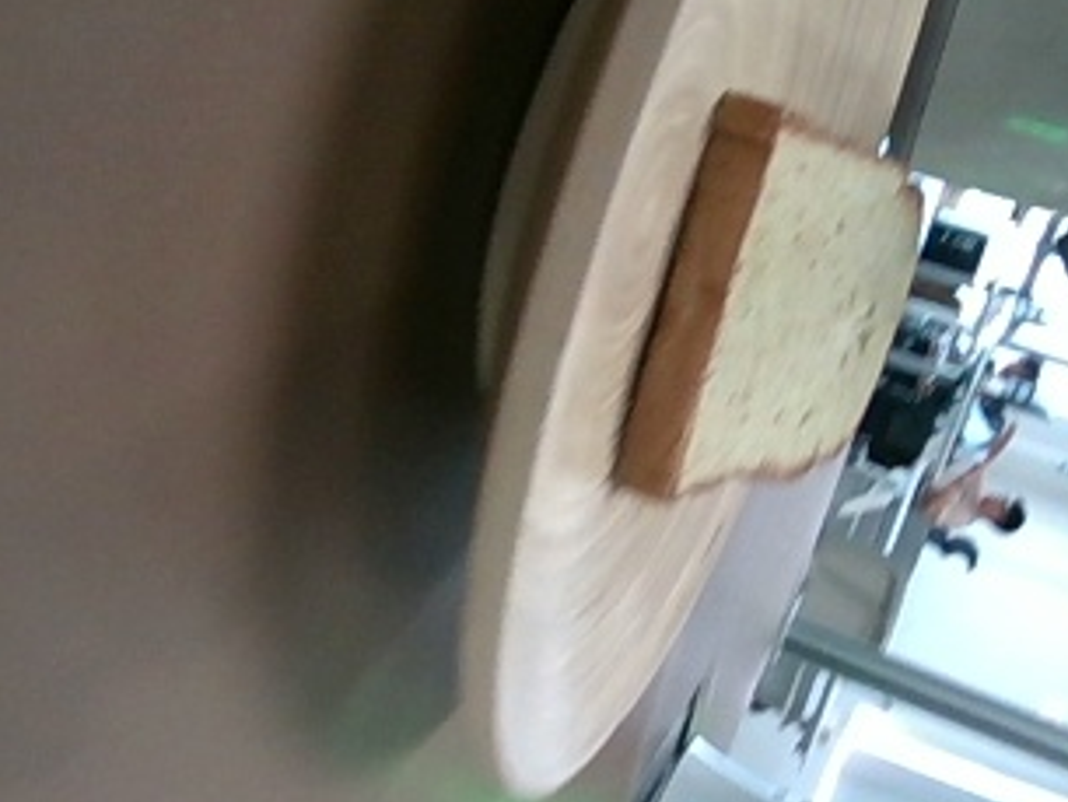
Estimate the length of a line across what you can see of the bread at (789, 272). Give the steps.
Actual span ≈ 9.3 cm
Edges: (729, 477), (829, 138)
Span in pixels = √((829 - 729)² + (477 - 138)²) = 353 px
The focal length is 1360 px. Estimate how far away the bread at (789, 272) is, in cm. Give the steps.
Distance from the camera = focal length · actual span / span in pixels = 1360 · 9.3 / 353 = 35.8 cm
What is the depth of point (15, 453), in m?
0.170
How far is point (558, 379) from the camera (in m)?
0.218
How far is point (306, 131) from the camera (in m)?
0.207
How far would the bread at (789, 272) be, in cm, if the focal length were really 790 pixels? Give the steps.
Distance from the camera = focal length · actual span / span in pixels = 790 · 9.3 / 353 = 20.8 cm
